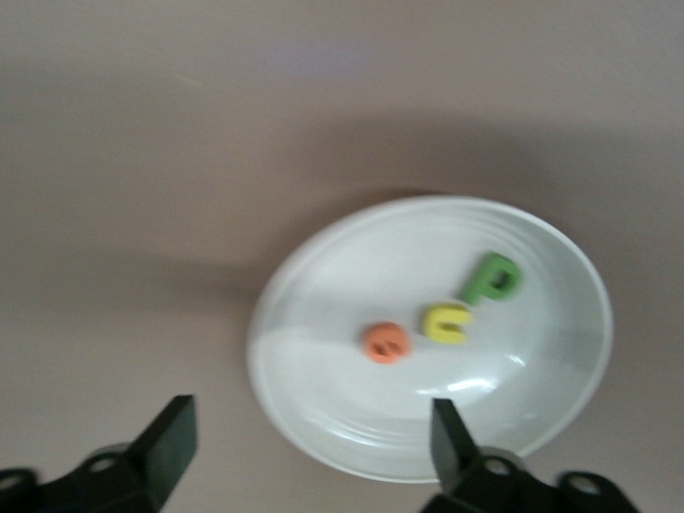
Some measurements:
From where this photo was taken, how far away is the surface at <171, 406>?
0.138 metres
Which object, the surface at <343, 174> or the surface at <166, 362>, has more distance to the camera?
The surface at <166, 362>
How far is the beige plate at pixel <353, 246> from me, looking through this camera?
0.217 metres
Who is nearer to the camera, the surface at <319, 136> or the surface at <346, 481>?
The surface at <319, 136>
